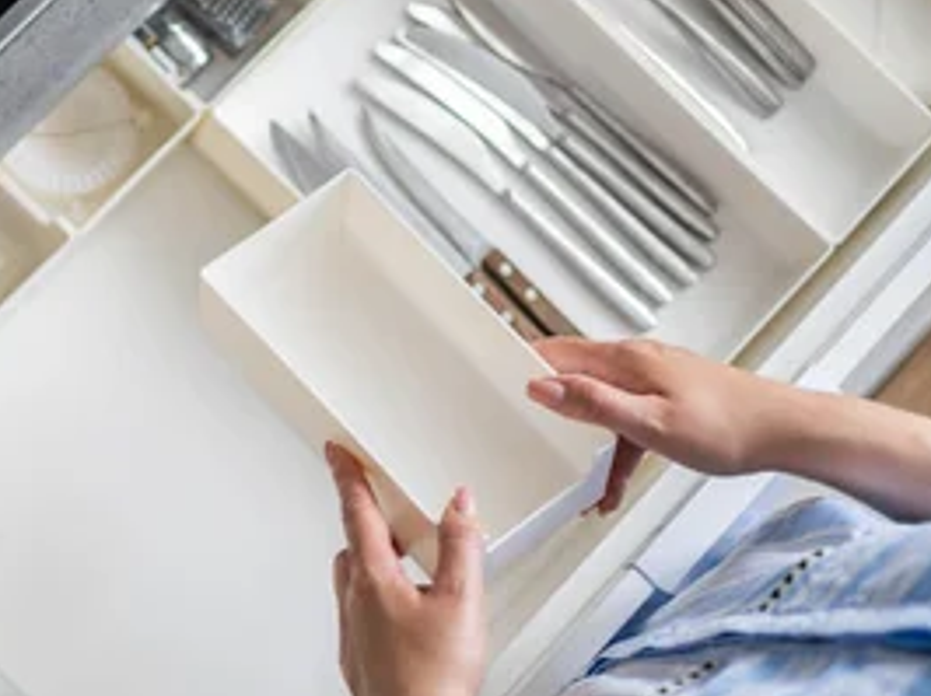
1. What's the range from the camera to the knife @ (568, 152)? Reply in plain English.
Looking through the camera, the knife @ (568, 152) is about 1.82 meters away.
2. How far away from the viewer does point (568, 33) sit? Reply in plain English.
Measured from the camera, point (568, 33) is 1.83 meters away.
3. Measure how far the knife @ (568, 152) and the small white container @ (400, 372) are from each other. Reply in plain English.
The Euclidean distance from the knife @ (568, 152) to the small white container @ (400, 372) measures 0.17 meters.
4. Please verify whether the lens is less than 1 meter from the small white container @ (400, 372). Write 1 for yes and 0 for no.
0
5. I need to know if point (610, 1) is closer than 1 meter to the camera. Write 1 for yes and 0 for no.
0
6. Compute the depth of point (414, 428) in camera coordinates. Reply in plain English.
Point (414, 428) appears at a camera distance of 1.75 meters.
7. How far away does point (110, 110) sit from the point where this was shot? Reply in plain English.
From the viewpoint of this photo, point (110, 110) is 1.83 meters away.
